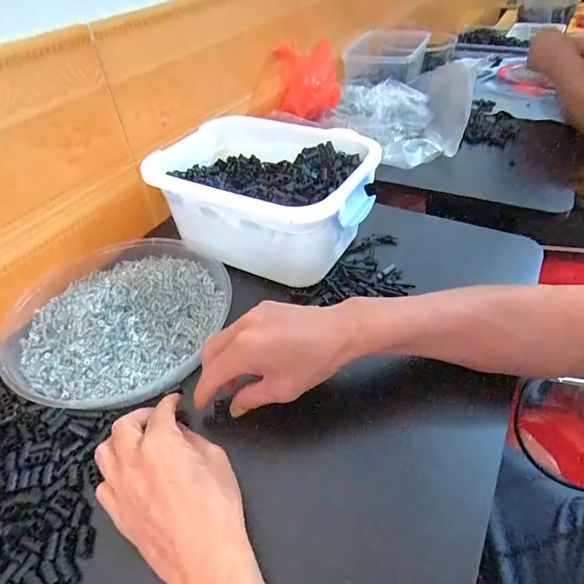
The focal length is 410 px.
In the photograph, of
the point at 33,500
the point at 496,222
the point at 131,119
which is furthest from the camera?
the point at 496,222

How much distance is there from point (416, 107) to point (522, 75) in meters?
0.423

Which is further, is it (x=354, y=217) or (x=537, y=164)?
(x=537, y=164)

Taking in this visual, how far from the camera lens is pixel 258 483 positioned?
0.373m

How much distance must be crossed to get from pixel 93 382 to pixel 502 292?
38.5cm

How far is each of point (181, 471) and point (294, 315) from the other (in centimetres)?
14.4

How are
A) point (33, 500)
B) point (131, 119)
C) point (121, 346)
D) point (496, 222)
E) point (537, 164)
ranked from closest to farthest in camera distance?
point (33, 500), point (121, 346), point (131, 119), point (537, 164), point (496, 222)

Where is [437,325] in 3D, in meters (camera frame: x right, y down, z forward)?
(0.121, 0.028, 0.340)

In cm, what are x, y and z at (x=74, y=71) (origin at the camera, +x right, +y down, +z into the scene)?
(-23.3, -23.7, 43.8)

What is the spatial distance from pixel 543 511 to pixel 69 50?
746 millimetres

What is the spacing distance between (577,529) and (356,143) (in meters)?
0.516

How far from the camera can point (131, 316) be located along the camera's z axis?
1.425 ft

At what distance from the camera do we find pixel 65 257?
48.9 centimetres

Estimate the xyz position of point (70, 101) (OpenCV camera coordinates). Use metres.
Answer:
(-0.242, -0.209, 0.447)

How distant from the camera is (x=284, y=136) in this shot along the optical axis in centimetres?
54.9

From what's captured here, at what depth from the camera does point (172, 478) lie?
272mm

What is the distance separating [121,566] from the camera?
301 mm

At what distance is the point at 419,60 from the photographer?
1.079 meters

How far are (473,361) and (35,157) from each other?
482 mm

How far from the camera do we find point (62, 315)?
1.471ft

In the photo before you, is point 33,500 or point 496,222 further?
point 496,222

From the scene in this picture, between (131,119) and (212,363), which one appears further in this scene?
(131,119)

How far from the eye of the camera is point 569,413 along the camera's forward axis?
66.1 cm
